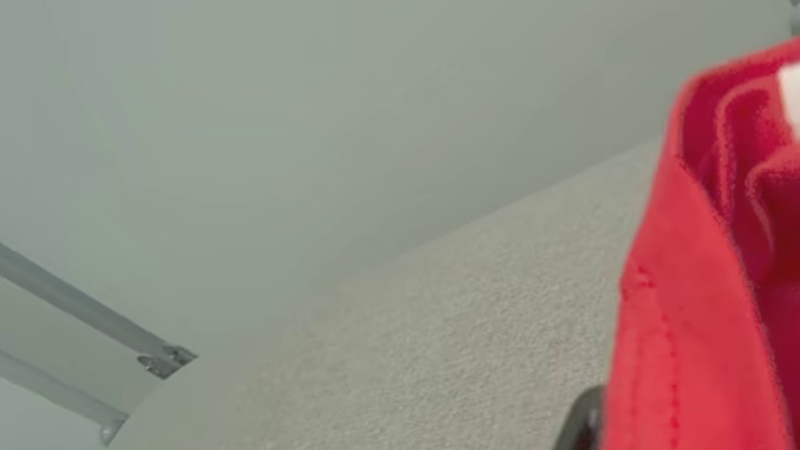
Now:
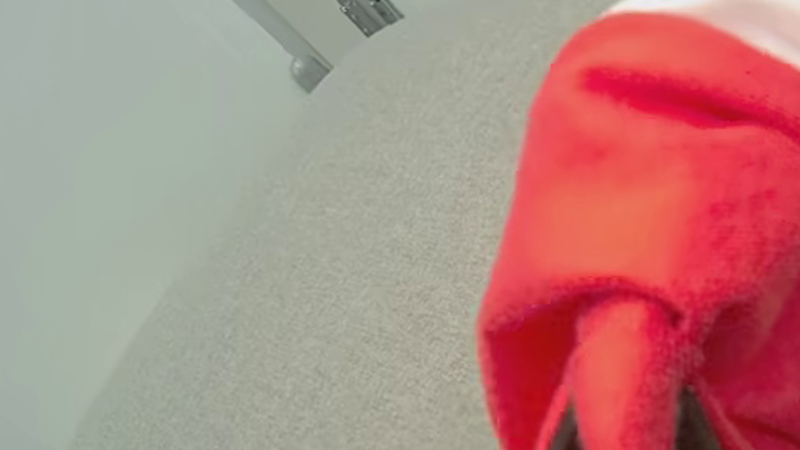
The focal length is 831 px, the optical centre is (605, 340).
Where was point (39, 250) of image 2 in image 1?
out of view
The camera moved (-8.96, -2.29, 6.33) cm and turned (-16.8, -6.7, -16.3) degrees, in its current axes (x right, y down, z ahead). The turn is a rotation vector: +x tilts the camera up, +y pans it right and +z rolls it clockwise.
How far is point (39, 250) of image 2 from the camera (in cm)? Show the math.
In image 1: out of view, so can't triangulate
Depth: about 72.3 cm
